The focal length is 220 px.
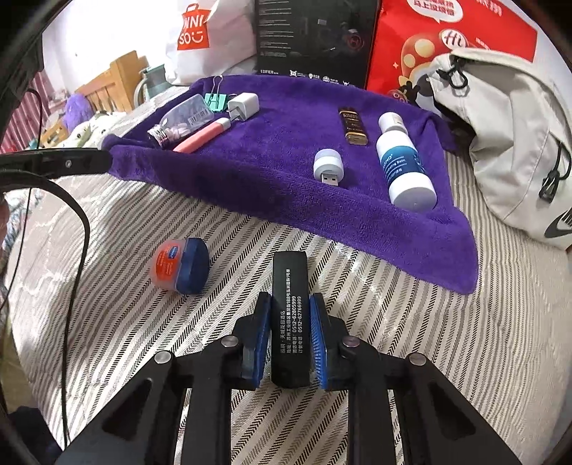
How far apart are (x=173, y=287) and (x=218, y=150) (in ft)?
0.47

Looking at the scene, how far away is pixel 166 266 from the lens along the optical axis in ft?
0.39

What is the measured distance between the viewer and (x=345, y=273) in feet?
0.45

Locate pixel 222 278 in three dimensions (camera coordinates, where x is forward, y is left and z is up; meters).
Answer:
(0.134, 0.043, -0.022)

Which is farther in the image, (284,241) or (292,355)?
(284,241)

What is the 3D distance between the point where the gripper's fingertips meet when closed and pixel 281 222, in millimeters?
58

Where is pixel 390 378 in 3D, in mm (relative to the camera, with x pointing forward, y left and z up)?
(62, -36, -48)

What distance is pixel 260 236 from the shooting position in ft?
0.49

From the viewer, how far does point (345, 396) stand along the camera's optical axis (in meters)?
0.10

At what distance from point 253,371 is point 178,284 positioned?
7.4 cm

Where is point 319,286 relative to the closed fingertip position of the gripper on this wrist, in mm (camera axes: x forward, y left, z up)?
(3, -16, 11)

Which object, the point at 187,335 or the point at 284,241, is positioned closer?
the point at 187,335

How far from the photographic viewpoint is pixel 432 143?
0.560 ft

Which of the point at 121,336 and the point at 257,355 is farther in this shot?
the point at 121,336

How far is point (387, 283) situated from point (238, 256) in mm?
99

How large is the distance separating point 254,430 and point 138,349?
8.8 cm

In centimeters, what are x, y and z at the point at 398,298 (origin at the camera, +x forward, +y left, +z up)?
(12.5, -6.8, -3.5)

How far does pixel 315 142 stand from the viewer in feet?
0.66

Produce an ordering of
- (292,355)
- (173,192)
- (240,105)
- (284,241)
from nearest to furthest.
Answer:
(292,355), (284,241), (173,192), (240,105)

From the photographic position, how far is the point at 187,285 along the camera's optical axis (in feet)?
0.38

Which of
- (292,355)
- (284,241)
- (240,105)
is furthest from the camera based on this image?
(240,105)

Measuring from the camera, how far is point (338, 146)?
199mm

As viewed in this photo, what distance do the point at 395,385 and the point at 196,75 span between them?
51.7 cm

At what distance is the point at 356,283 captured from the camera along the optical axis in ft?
0.43

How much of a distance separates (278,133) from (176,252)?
160mm

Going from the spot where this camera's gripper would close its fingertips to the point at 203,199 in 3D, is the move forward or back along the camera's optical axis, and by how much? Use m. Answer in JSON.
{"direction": "forward", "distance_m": 0.034}

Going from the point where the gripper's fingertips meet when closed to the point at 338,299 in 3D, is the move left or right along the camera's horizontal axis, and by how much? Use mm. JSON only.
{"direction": "right", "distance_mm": 28}
